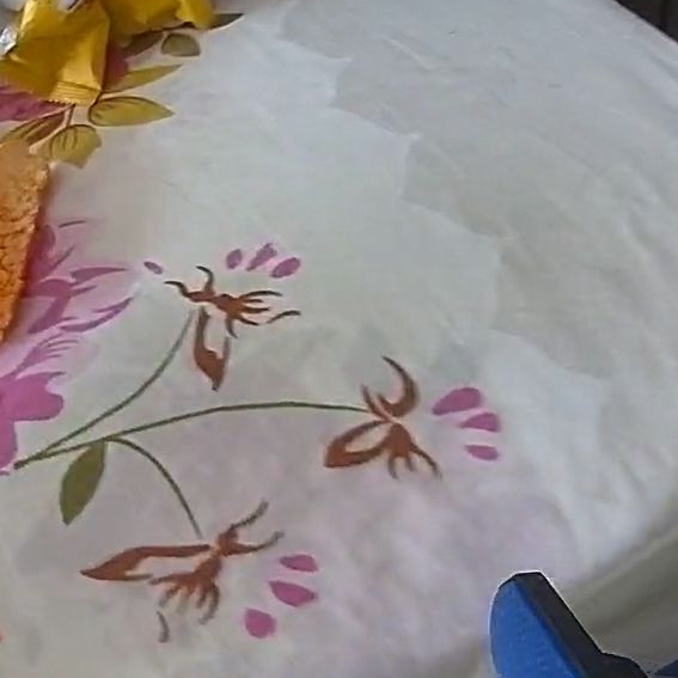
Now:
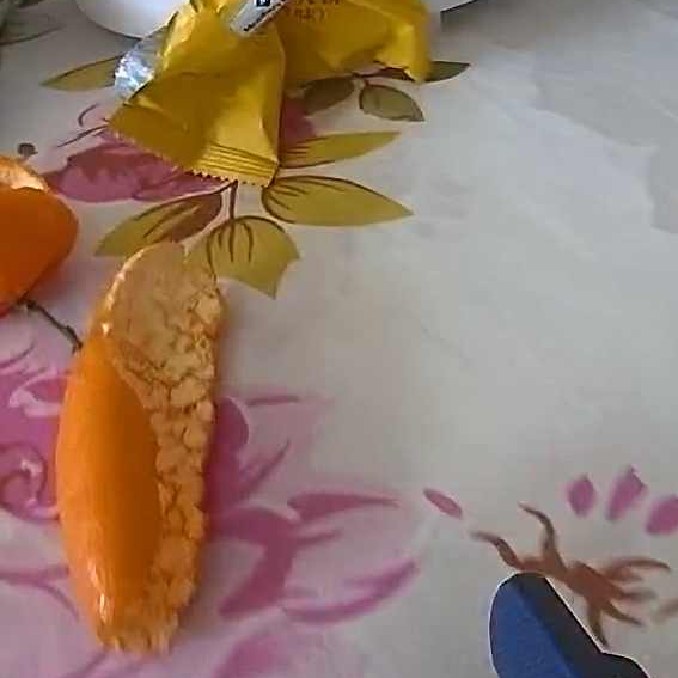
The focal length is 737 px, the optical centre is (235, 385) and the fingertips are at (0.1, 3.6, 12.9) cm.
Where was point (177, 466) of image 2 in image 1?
[13, 261]
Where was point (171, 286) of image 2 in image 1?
[20, 166]
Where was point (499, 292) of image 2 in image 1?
[214, 154]
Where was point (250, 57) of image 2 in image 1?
[81, 25]
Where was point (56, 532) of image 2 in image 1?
out of view
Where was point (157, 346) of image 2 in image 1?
[10, 199]
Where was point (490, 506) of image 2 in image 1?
[179, 267]
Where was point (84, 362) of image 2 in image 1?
out of view
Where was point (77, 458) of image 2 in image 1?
out of view
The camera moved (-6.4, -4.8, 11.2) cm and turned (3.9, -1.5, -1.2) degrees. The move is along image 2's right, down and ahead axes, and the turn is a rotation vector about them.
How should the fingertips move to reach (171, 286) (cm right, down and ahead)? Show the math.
In image 1: (20, 166)
Lens distortion: too large to triangulate
Estimated depth ≈ 17.7 cm
Right of the camera = (x − centre x) × depth ÷ focal length = (171 − 235) × 17.7 ÷ 737 = -1.5 cm
Down from the camera = (y − centre y) × depth ÷ focal length = (286 − 385) × 17.7 ÷ 737 = -2.4 cm
Offset = (right, down, depth) − fingertips = (-1.5, -2.4, 17.7) − (0.1, 3.6, 12.9) = (-1.6, -6.0, 4.8) cm
Between the fingers? no
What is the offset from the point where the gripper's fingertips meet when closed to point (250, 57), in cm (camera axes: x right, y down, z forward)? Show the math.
In image 1: (81, 25)
Lens distortion: too large to triangulate
Estimated depth ≈ 20.1 cm
Right of the camera ≈ 0.5 cm
Down from the camera ≈ -9.6 cm
Offset = (right, down, depth) − fingertips = (0.5, -9.6, 20.1) − (0.1, 3.6, 12.9) = (0.4, -13.2, 7.2) cm
Between the fingers? no
